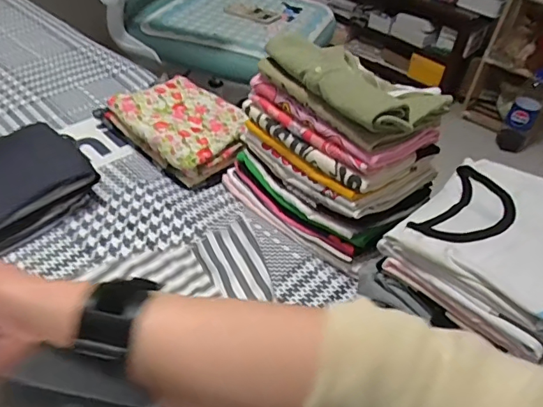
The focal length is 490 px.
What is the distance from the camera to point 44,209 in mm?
743

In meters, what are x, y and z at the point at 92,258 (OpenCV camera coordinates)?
(-0.258, 0.078, 0.702)

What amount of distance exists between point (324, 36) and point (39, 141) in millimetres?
798

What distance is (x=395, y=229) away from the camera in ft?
2.008

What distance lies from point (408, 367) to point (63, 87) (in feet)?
3.242

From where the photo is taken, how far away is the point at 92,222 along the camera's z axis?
0.753m

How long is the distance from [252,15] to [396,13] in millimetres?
742

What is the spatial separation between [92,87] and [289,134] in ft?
1.757

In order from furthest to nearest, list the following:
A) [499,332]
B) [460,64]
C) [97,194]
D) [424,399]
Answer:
[460,64], [97,194], [499,332], [424,399]

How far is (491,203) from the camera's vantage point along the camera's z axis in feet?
2.157

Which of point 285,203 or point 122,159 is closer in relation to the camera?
point 285,203

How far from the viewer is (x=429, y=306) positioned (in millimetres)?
594

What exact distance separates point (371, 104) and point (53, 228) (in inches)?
19.86

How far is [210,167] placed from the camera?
83.1cm

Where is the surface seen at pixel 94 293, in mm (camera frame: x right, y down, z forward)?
(-105, 53, 290)

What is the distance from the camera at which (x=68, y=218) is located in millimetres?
761

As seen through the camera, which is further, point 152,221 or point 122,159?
point 122,159

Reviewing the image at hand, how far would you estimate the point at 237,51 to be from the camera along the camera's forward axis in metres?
1.155

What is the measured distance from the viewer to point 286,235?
77.8cm

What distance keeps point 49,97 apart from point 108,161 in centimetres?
25.1

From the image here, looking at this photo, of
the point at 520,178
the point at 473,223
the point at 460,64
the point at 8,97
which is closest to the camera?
the point at 473,223

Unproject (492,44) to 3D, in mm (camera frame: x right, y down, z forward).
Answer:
(736, -528, 1631)
